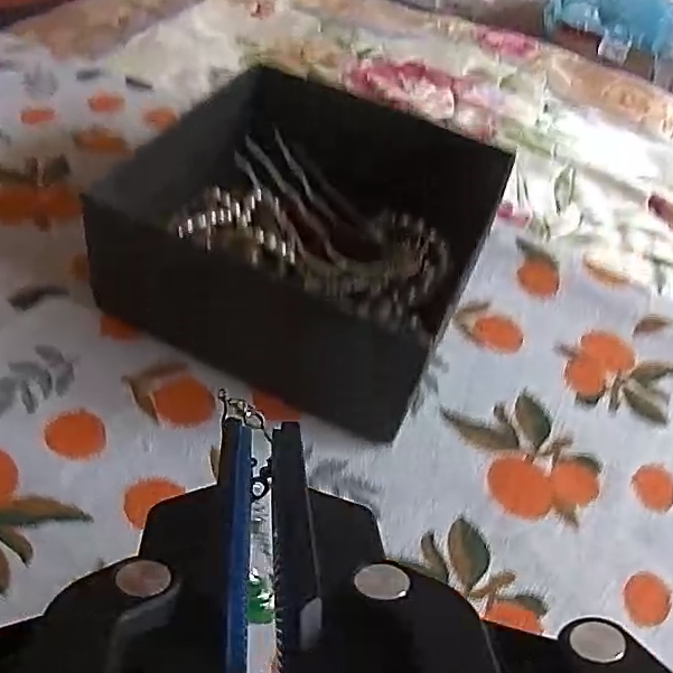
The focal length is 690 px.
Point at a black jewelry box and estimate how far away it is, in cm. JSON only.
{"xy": [348, 370], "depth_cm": 21.6}
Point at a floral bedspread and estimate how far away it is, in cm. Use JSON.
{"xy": [634, 183], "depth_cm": 94.6}
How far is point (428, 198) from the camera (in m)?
0.303
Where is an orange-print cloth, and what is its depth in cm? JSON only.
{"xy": [597, 450], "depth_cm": 23.7}
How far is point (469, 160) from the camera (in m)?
0.287
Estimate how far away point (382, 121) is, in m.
0.297
